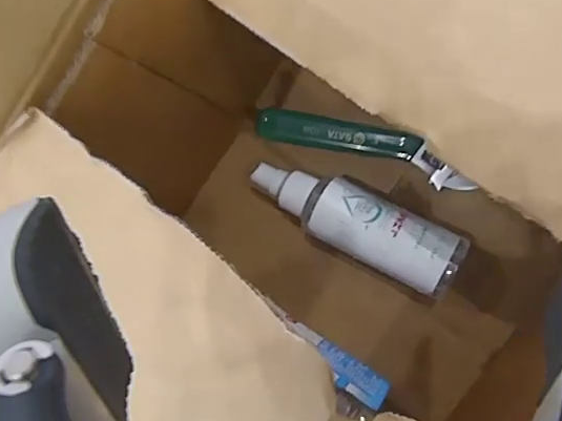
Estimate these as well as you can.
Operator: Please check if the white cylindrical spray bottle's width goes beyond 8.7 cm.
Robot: no
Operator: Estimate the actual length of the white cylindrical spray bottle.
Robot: Looks like 14.1 cm.
